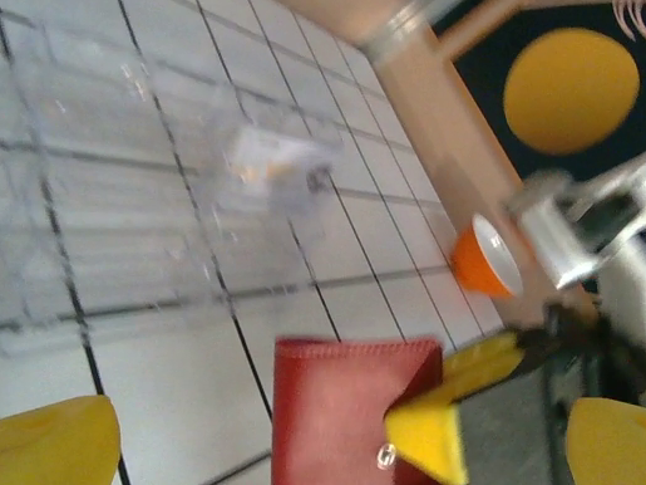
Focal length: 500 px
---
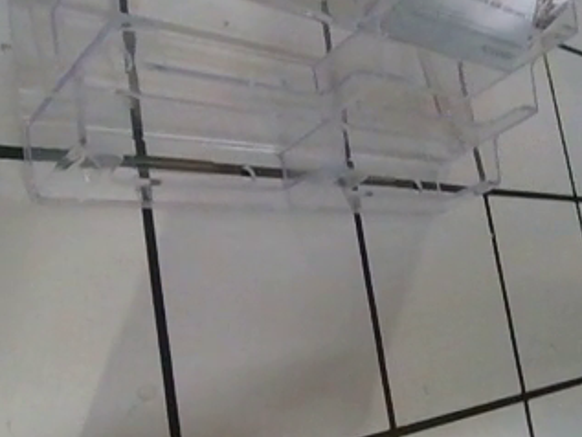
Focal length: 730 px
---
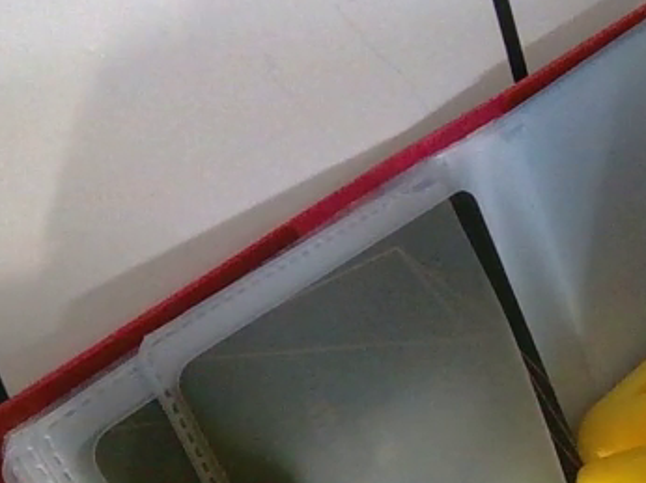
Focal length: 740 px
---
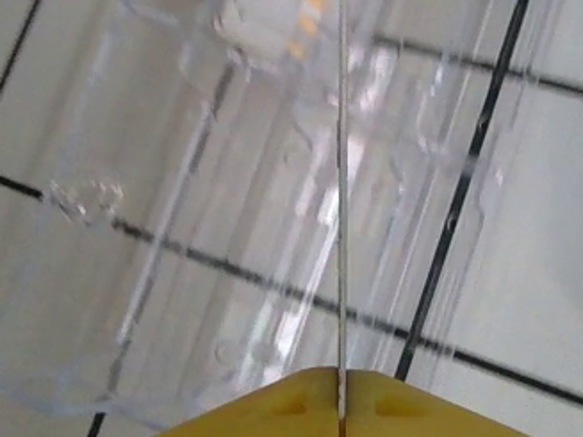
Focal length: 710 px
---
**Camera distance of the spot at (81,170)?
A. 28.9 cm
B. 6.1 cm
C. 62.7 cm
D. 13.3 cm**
A. 28.9 cm

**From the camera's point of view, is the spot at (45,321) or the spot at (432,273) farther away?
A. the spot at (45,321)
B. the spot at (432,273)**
A. the spot at (45,321)

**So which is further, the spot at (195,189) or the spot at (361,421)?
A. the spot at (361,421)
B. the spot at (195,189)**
B. the spot at (195,189)

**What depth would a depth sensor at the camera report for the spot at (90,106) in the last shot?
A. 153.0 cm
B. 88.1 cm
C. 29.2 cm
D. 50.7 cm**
C. 29.2 cm

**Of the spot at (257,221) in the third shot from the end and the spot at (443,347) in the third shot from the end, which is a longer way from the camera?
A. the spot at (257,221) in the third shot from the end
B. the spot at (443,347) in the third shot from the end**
B. the spot at (443,347) in the third shot from the end

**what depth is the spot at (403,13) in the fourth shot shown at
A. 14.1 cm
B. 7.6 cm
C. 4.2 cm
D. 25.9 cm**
D. 25.9 cm

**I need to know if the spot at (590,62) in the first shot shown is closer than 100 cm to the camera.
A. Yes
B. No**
A. Yes

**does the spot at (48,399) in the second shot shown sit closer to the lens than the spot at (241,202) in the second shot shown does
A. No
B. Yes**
B. Yes

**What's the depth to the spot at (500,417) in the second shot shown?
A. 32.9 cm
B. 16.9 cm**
A. 32.9 cm

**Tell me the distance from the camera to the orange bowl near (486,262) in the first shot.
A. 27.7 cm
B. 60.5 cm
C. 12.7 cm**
B. 60.5 cm

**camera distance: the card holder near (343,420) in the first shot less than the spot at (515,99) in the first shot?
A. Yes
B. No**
A. Yes

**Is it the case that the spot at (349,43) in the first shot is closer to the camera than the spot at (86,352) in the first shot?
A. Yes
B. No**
B. No

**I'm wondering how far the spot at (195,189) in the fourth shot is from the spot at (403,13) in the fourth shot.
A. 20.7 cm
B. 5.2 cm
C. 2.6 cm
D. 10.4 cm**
D. 10.4 cm

